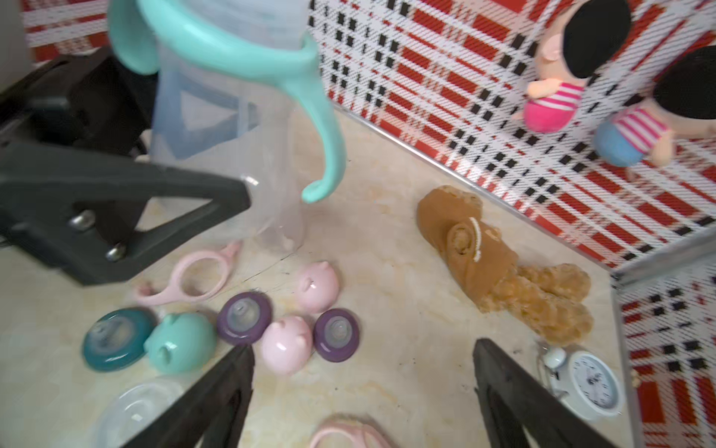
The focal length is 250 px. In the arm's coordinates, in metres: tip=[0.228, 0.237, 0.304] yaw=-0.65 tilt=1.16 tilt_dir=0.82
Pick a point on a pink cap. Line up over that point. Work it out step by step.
Pink cap: pixel (317, 291)
Where the gripper would land: (310, 416)
Offset right in the image ≈ -0.012 m, ignoring height (the point only appears right of the landing spot because of the viewpoint)
Offset up in the image ≈ 0.132 m
Image right, in the arm's axes = (cos(yaw), sin(yaw)) = (cos(-0.65), sin(-0.65)) = (0.796, -0.605)
Image up, in the arm's axes = (-sin(yaw), cos(yaw)) = (0.605, 0.796)
Move = offset right * image right + offset up * image up = -0.012 * (0.796, -0.605) + 0.132 * (0.605, 0.796) = (0.070, 0.112) m
New position = tip + move = (0.228, 0.237) + (0.070, 0.112) = (0.298, 0.349) m
Length of the move = sqrt(0.070^2 + 0.112^2) = 0.132 m
Lined up to begin with (within 0.02 m)? 0.132 >= 0.02, so no
